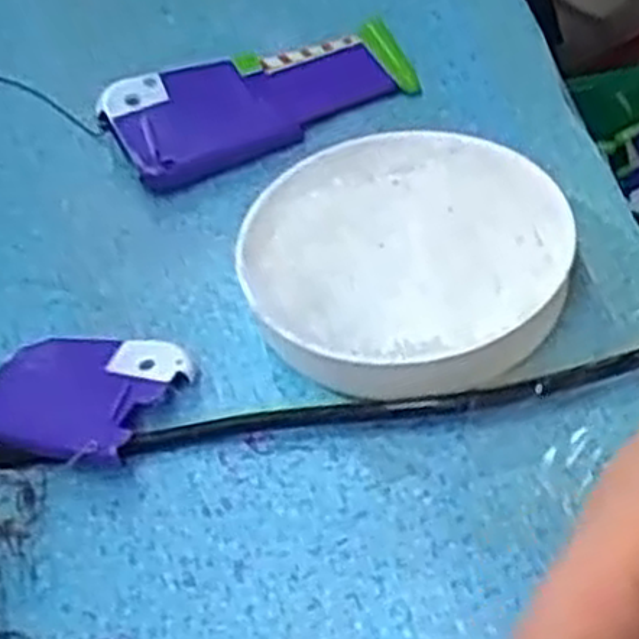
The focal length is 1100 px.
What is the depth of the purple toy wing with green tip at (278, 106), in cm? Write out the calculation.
Endpoints: (118, 147), (394, 38)
Actual span ≈ 11.6 cm
Apparent span = √((394 - 118)² + (147 - 38)²) = 297 px
Depth = focal length × actual span / apparent span = 1100 × 11.6 / 297 = 43.0 cm
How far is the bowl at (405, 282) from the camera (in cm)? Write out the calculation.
Endpoints: (234, 259), (576, 259)
Actual span ≈ 11.3 cm
Apparent span = 576 - 234 = 342 px
Depth = focal length × actual span / apparent span = 1100 × 11.3 / 342 = 36.3 cm
